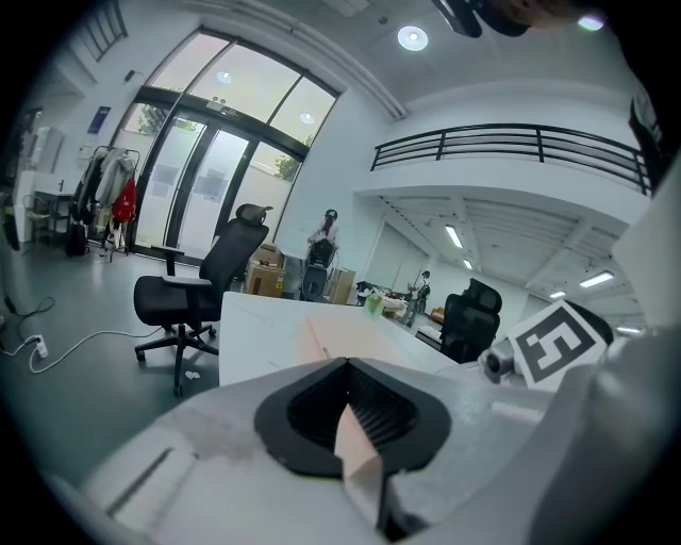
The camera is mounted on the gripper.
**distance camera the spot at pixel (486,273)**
4.0 meters

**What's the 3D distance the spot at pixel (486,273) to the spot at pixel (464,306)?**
4.8 meters

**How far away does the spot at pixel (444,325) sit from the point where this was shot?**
0.8 meters

